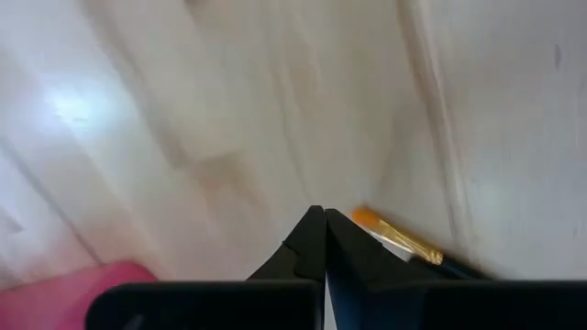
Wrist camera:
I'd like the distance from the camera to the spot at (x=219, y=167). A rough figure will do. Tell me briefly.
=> It's 6 in away.
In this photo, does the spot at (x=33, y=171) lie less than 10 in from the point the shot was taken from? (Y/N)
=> Y
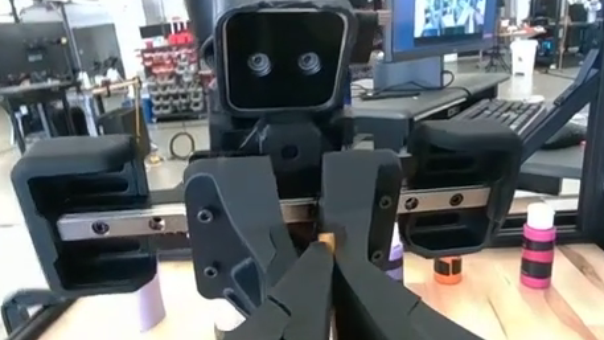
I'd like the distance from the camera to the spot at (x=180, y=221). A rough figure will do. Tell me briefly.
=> It's 6 in away.
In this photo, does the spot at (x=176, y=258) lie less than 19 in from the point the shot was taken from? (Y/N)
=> N
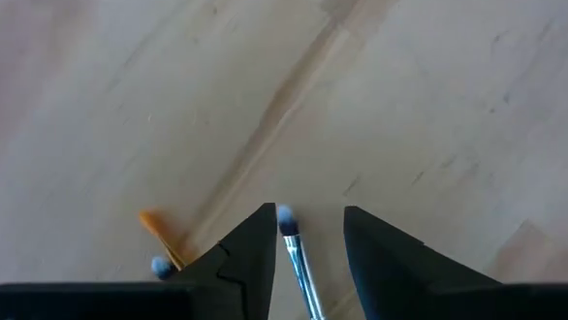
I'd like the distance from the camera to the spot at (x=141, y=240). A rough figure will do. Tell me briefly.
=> It's 5 in away.
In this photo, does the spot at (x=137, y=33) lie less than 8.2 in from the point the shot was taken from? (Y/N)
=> Y
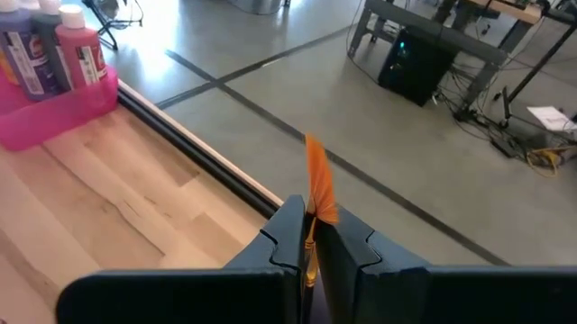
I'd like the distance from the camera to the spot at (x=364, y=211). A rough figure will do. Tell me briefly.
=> It's 61 in away.
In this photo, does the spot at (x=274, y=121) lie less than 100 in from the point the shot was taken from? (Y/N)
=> Y
